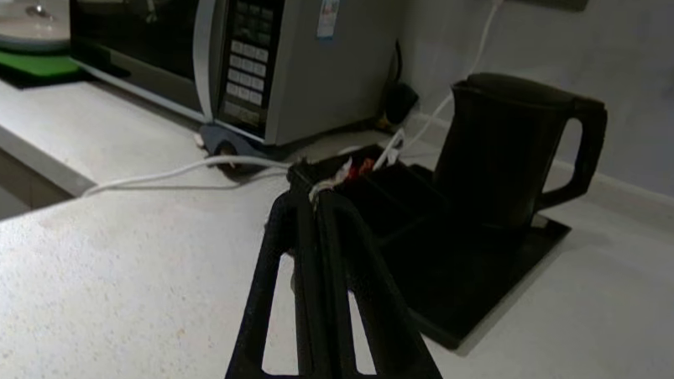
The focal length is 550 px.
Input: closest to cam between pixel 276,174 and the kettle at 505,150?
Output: The kettle at 505,150.
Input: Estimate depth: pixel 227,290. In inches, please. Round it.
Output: 20 in.
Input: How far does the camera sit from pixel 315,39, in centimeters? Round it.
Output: 79 cm.
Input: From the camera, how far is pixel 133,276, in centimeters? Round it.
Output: 50 cm.
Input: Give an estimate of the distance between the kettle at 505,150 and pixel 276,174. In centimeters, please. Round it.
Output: 30 cm.
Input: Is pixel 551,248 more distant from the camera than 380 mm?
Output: Yes.
